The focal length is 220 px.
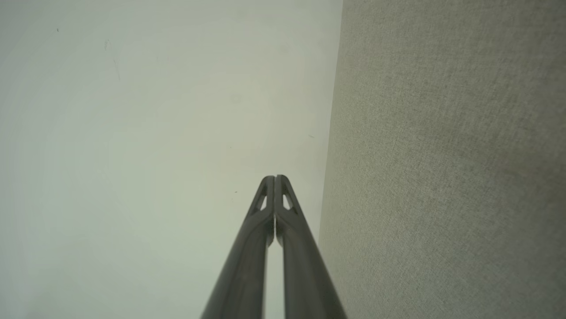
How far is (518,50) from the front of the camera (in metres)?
0.110
